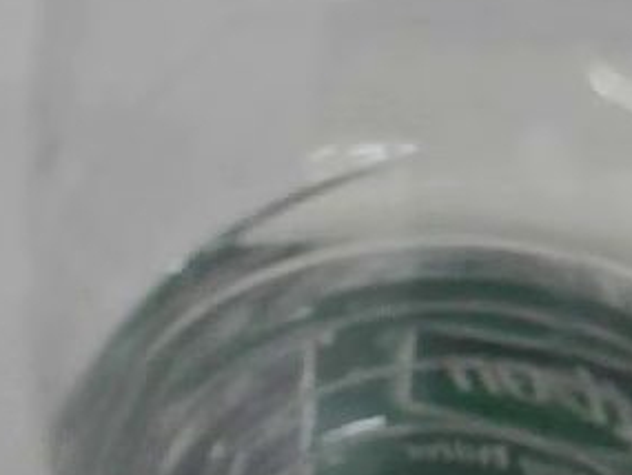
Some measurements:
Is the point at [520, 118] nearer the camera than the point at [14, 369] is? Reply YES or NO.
NO
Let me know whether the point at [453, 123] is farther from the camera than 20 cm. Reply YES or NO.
YES
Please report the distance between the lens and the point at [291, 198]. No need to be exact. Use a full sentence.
The camera is separated from the point at [291, 198] by 31 cm.
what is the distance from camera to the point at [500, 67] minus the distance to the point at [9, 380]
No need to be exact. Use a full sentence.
The depth gap between the point at [9, 380] and the farther point at [500, 67] is 15 cm.
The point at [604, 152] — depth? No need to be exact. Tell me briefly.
The point at [604, 152] is at a depth of 34 cm.
